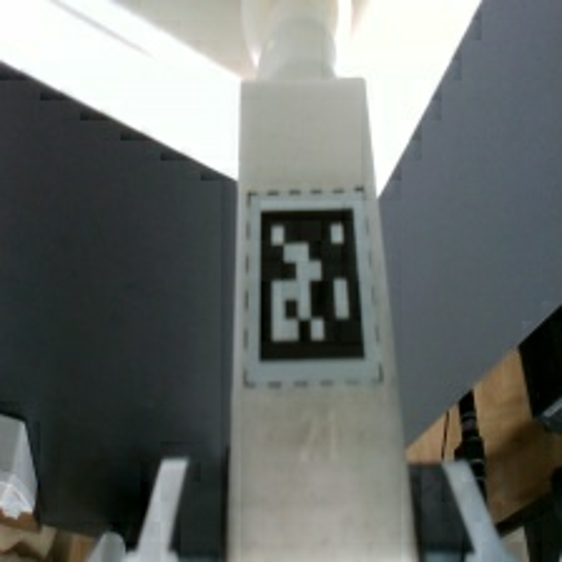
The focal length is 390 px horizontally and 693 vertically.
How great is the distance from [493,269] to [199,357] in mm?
192

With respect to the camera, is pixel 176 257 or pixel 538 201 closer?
pixel 538 201

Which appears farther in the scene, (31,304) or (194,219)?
(31,304)

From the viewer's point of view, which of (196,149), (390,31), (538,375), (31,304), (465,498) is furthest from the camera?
(538,375)

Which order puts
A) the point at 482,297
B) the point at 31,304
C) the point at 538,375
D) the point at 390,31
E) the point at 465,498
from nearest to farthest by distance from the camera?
the point at 465,498 → the point at 390,31 → the point at 482,297 → the point at 31,304 → the point at 538,375

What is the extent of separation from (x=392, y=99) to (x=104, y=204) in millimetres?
153

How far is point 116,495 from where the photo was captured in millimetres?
442

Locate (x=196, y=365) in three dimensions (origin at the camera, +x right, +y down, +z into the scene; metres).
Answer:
(-0.065, 0.037, 0.291)

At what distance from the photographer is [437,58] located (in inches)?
4.92

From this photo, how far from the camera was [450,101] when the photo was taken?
0.556 feet

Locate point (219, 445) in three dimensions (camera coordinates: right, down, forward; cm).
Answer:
(-5.9, 8.6, 36.0)

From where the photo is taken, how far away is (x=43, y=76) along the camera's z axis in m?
0.133

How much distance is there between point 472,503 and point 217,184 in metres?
0.148

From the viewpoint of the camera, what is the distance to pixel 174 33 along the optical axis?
0.128 m

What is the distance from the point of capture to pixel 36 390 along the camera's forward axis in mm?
321

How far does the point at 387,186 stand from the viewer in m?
0.195

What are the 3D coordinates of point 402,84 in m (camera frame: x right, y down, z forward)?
(0.039, -0.035, 0.130)

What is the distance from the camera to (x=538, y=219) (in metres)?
0.202

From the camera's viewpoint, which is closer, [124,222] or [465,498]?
[465,498]

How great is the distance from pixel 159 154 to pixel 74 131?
39 mm

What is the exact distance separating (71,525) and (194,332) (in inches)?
14.06

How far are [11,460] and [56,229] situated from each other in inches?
7.77

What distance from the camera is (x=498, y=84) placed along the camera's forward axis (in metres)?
0.164
